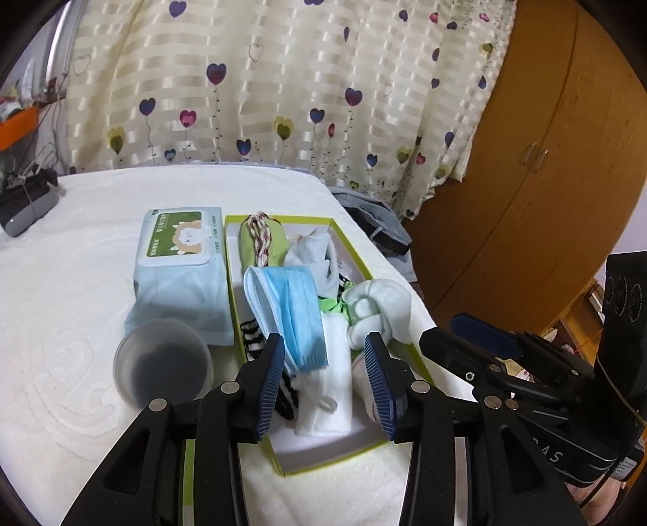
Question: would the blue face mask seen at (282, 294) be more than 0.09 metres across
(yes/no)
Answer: no

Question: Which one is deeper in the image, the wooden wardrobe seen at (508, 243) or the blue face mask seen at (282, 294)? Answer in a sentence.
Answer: My answer is the wooden wardrobe.

